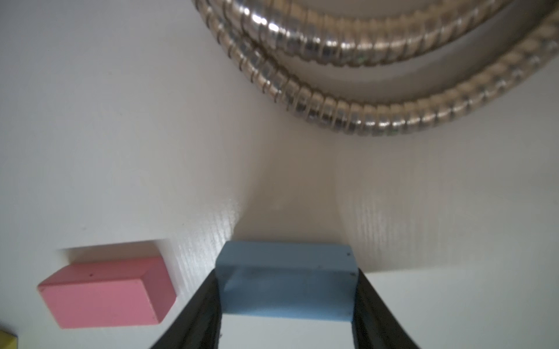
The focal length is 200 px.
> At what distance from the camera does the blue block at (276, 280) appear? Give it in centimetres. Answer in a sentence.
The distance from the camera to the blue block at (276, 280) is 8.2 centimetres.
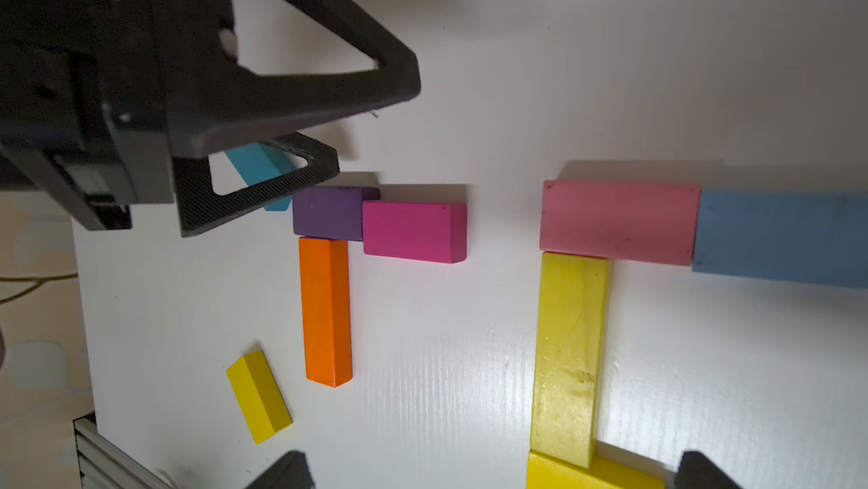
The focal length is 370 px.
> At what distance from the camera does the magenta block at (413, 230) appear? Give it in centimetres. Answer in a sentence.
The distance from the camera to the magenta block at (413, 230) is 18.5 centimetres.
